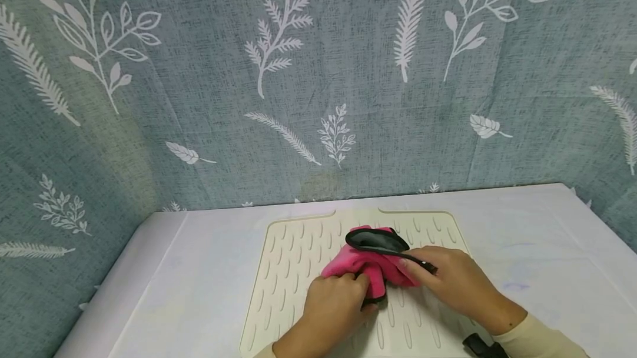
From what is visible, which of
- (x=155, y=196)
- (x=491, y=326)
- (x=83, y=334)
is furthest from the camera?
(x=155, y=196)

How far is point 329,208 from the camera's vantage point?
0.653 m

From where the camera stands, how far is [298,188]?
669mm

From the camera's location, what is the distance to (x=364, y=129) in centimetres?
57.9

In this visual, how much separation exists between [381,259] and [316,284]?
11.2 cm

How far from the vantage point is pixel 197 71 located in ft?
1.693

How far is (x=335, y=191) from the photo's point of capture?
26.49 inches

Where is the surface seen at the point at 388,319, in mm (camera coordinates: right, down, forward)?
(110, 245, 439)

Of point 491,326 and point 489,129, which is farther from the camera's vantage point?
point 489,129

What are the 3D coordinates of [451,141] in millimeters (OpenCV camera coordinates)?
(278, -86, 591)

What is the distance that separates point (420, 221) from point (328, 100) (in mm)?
331

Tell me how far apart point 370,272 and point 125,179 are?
56.4 cm

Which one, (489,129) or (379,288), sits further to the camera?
(489,129)

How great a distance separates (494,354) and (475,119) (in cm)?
44.1

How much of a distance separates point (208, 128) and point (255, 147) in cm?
9.9

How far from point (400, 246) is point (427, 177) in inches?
8.74

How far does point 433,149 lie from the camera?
0.603 m

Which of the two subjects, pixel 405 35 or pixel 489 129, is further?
pixel 489 129

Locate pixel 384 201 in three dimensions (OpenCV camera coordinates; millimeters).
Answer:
(154, 59, 655)

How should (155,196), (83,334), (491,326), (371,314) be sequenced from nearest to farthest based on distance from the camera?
(491,326)
(371,314)
(83,334)
(155,196)

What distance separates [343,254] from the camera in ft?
1.539

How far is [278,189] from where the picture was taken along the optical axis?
67.7 cm

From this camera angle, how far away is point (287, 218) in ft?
2.132
